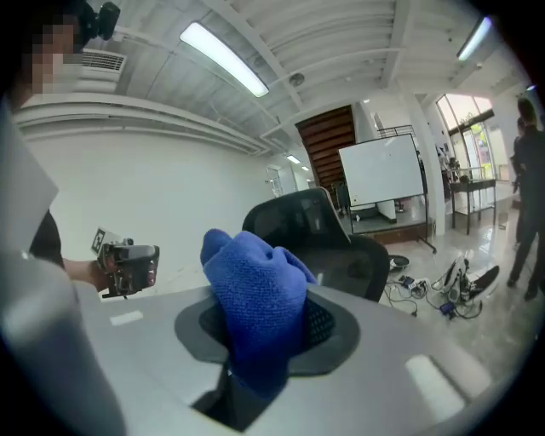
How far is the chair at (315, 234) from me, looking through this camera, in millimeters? 335
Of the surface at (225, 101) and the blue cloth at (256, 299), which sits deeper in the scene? surface at (225, 101)
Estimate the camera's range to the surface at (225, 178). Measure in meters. 2.369
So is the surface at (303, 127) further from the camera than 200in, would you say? no
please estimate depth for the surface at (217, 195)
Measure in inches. 85.2
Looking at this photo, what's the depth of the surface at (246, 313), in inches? 2.5
